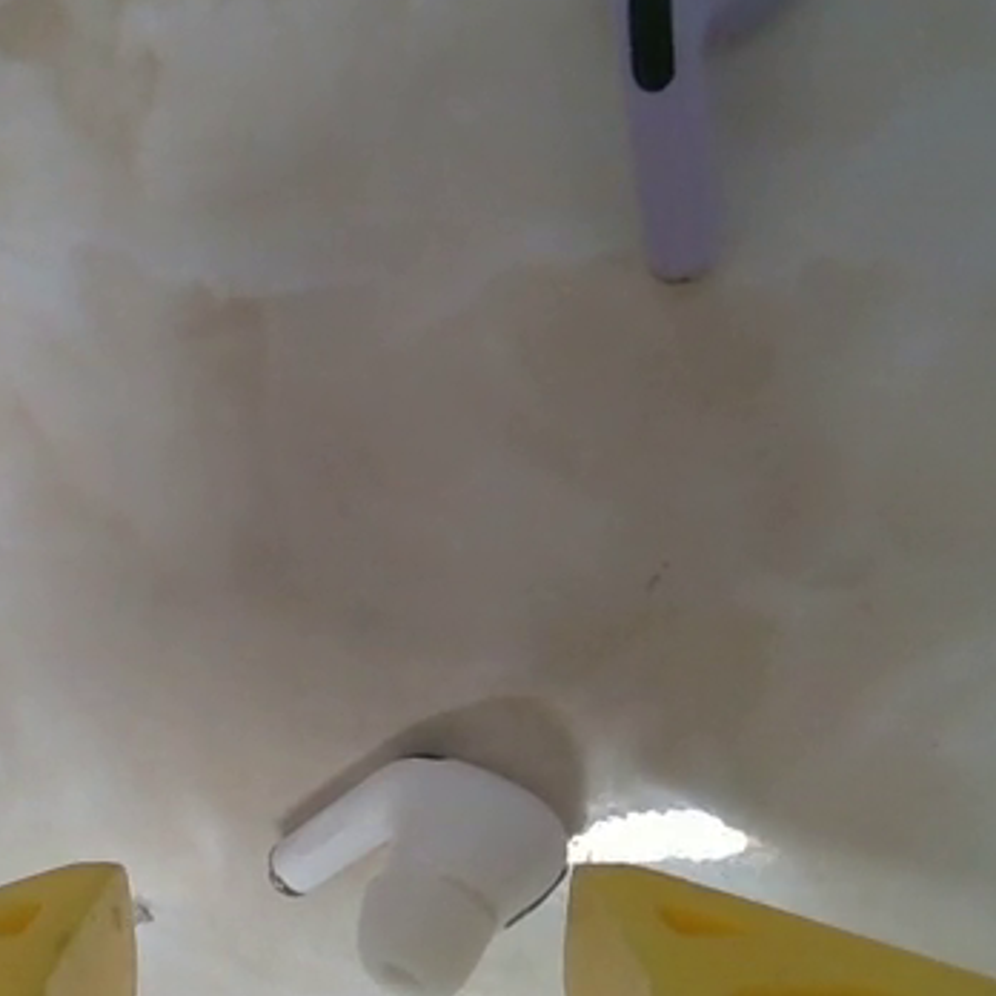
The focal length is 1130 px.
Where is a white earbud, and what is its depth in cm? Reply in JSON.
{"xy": [430, 862], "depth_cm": 10.9}
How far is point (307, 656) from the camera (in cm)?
11.9
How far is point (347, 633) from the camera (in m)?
0.12
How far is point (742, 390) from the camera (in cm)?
9.6
